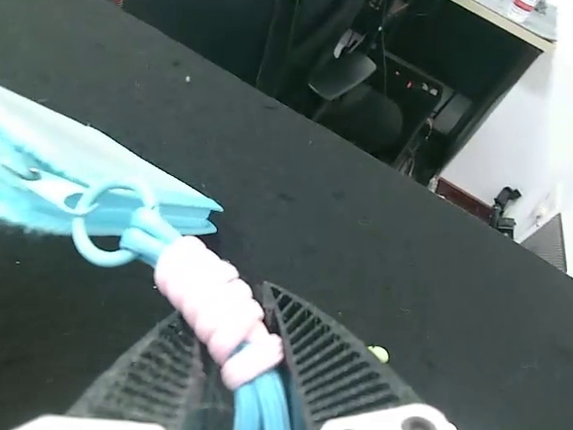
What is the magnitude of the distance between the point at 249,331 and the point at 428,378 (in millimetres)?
228

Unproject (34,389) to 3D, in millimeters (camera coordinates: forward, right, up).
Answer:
(213, -123, -85)

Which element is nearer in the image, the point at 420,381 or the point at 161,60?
the point at 420,381

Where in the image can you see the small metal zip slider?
[34,178]

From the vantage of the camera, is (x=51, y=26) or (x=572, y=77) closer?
(x=51, y=26)

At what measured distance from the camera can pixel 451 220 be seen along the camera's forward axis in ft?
1.34

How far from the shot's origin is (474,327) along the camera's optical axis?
1.097 feet

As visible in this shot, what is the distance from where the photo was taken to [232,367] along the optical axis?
0.330 ft

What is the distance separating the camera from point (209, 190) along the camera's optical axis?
1.097ft

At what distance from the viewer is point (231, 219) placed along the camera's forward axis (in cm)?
32.2

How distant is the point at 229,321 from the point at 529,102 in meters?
1.63

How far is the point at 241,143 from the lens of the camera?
0.38 meters

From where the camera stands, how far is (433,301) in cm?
33.8

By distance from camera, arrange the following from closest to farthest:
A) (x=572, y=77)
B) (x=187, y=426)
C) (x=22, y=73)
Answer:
(x=187, y=426), (x=22, y=73), (x=572, y=77)

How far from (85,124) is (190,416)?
0.30 meters

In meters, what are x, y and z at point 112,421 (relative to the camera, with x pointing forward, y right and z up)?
(0.075, -0.030, -0.035)

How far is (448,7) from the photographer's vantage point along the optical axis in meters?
1.30

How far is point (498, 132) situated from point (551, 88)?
0.22m
